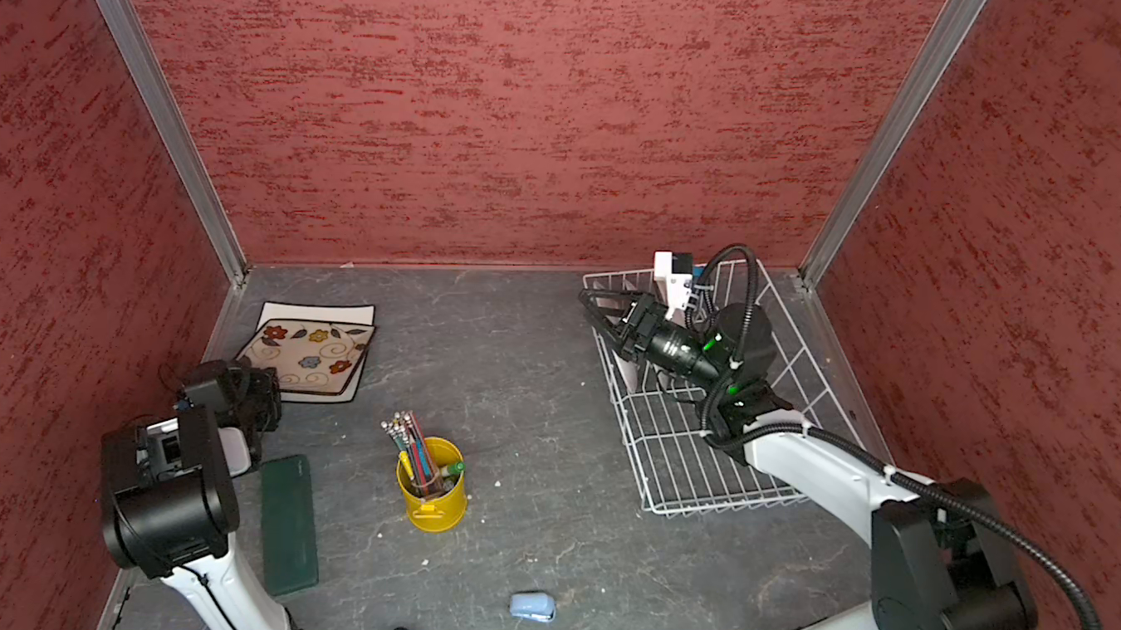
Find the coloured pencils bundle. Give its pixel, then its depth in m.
(425, 475), 0.842 m
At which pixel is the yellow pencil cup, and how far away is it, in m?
(440, 512), 0.827 m
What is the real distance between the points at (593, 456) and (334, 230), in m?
0.677
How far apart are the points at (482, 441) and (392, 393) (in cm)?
18.7
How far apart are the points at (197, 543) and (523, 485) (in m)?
0.522
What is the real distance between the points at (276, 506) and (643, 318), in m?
0.605
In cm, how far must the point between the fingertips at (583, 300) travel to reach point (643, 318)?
9.9
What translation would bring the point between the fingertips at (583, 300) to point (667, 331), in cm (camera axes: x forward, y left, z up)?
-5.6, -9.4, -3.9
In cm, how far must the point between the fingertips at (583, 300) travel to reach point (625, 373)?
21.0
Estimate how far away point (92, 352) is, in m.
0.831
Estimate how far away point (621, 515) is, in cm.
91.3
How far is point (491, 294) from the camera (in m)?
1.216
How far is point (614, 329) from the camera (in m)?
0.706
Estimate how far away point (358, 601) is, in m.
0.828
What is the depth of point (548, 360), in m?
1.109
